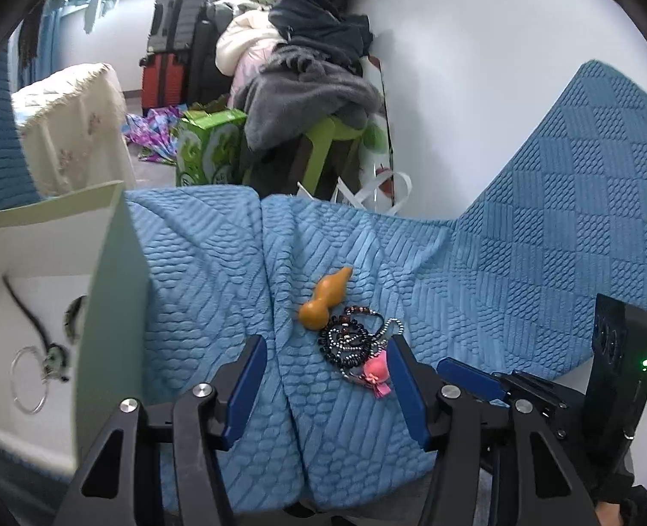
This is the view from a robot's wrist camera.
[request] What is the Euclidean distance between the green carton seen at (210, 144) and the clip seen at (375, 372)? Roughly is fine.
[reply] The 3D distance between the green carton seen at (210, 144) and the clip seen at (375, 372) comes to 664 millimetres.
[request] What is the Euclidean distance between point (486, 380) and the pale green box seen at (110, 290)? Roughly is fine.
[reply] The 3D distance between point (486, 380) and the pale green box seen at (110, 290) comes to 248 millimetres.
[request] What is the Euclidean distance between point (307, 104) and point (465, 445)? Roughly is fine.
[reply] The 3D distance between point (307, 104) and point (465, 445) comes to 611 millimetres.
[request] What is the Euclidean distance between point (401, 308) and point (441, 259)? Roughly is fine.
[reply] The 3D distance between point (401, 308) and point (441, 259) comes to 158 millimetres.
